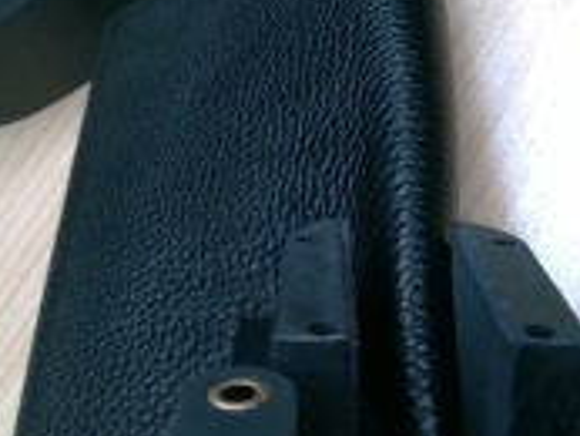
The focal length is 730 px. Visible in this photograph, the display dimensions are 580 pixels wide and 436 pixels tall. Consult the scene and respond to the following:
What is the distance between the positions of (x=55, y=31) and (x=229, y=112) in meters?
0.08

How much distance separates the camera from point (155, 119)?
0.17m

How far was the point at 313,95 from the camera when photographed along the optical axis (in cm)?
14.2

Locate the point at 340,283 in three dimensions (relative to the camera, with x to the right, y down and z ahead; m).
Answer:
(0.006, 0.008, 0.085)

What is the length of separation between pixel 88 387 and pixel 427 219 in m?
0.07

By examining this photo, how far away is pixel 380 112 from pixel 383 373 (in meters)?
0.05

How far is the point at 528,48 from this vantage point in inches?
5.95

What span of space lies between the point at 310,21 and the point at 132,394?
0.291ft

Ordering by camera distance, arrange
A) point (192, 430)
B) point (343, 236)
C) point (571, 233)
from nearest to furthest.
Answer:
1. point (192, 430)
2. point (343, 236)
3. point (571, 233)

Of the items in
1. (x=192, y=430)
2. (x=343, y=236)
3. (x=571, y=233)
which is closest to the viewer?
(x=192, y=430)

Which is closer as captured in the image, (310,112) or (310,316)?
(310,316)

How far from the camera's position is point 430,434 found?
0.283 feet

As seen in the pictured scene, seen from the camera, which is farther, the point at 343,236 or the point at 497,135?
the point at 497,135

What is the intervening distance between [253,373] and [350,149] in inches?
2.34

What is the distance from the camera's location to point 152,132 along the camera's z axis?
17.2 centimetres

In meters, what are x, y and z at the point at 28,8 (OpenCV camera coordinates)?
(-0.072, -0.058, 0.206)

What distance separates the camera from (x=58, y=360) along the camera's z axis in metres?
0.14

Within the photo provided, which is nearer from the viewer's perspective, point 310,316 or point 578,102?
point 310,316

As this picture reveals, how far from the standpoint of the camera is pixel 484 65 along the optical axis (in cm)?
15.5

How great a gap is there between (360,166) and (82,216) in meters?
0.08

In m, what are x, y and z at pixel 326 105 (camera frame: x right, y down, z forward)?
(0.007, -0.021, 0.137)

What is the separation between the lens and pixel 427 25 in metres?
0.14

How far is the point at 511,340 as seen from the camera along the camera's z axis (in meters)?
0.07
